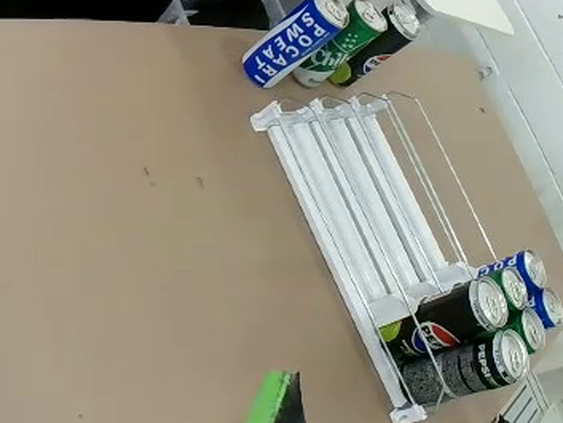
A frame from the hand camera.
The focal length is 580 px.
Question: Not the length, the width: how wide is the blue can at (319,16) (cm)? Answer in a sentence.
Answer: Side to side, the width of the blue can at (319,16) is about 4.9 cm.

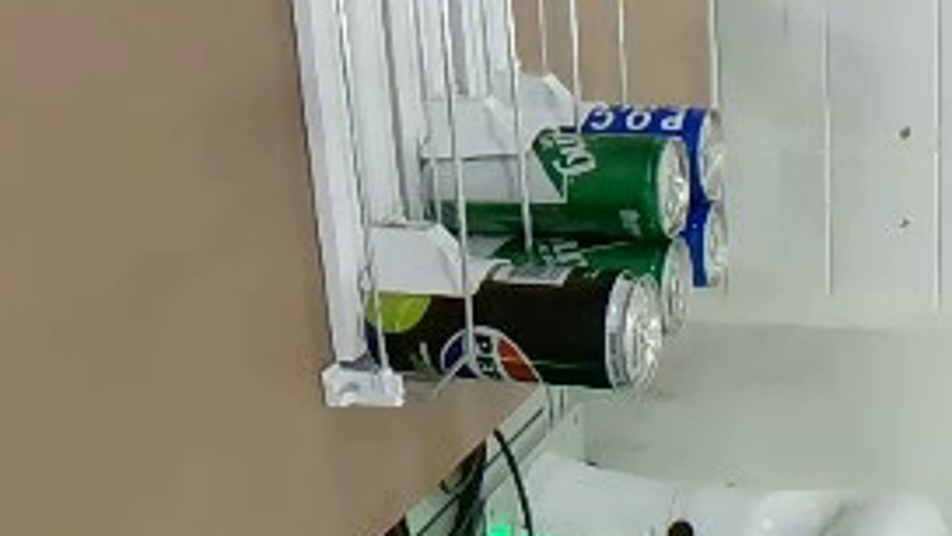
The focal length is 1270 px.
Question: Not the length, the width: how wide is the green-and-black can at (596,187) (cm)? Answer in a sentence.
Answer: Side to side, the width of the green-and-black can at (596,187) is about 5.3 cm.

